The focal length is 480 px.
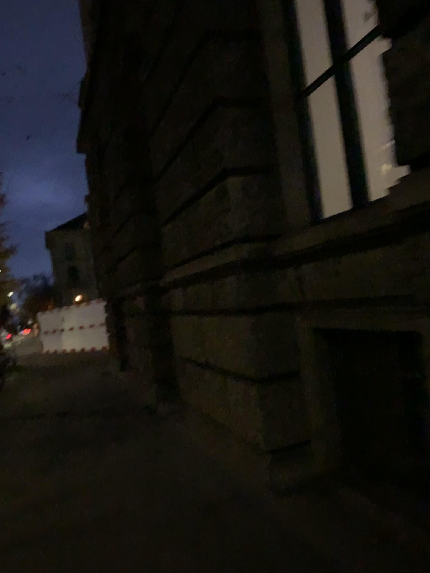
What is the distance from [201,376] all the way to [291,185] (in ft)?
6.67

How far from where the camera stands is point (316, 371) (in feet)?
11.2

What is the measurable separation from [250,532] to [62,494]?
1.86 metres

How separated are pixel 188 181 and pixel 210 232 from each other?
631 mm

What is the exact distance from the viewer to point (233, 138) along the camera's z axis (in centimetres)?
346

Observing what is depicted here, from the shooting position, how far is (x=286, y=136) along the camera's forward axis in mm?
3574

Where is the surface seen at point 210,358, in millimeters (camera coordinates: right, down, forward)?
(-31, 691, 4250)

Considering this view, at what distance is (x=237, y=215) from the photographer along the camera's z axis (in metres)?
3.54

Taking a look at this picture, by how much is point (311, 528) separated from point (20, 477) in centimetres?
297

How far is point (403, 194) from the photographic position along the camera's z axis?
1.81 m

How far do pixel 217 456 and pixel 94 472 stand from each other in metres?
1.16

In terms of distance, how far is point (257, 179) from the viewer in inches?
139

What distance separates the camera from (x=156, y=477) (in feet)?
13.5

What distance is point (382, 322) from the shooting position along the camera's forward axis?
2.66m

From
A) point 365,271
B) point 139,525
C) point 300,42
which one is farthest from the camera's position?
point 300,42

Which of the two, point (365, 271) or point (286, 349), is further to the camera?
point (286, 349)

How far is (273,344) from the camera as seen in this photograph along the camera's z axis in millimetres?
3428

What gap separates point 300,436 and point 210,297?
1302 mm

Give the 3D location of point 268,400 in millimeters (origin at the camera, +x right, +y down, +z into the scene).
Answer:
(399, 877, 3488)

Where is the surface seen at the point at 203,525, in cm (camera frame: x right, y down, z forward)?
(-6, 156, 303)

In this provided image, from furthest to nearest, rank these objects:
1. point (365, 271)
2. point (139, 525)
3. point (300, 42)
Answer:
point (300, 42)
point (139, 525)
point (365, 271)

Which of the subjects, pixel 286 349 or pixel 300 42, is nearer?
pixel 286 349
